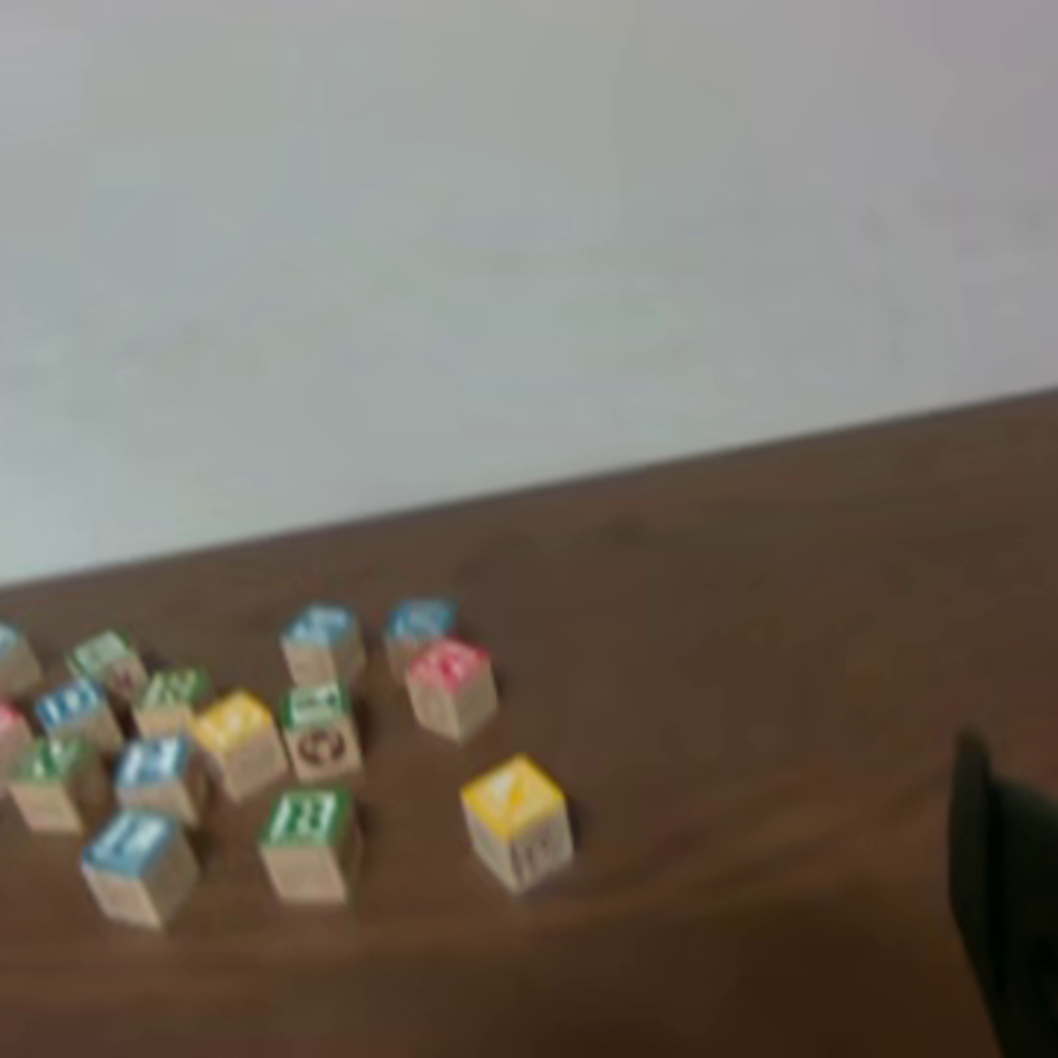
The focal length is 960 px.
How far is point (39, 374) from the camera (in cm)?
59.3
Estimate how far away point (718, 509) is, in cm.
56.4
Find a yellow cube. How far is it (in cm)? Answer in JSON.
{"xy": [239, 736], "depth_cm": 42.2}
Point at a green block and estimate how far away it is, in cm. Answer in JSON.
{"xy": [312, 818], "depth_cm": 36.8}
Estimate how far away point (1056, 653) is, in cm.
40.4
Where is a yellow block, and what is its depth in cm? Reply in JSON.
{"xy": [512, 794], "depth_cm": 35.6}
